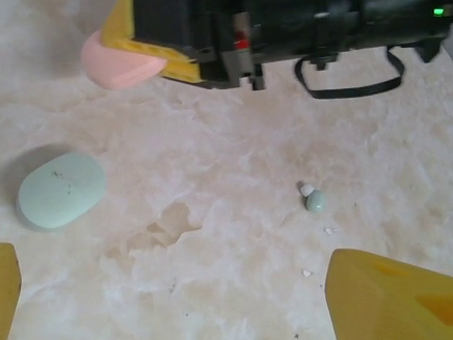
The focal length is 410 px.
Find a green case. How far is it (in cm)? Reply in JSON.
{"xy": [60, 189], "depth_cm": 25.8}
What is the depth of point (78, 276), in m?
0.265
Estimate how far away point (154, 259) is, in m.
0.292
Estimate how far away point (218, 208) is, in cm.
33.5
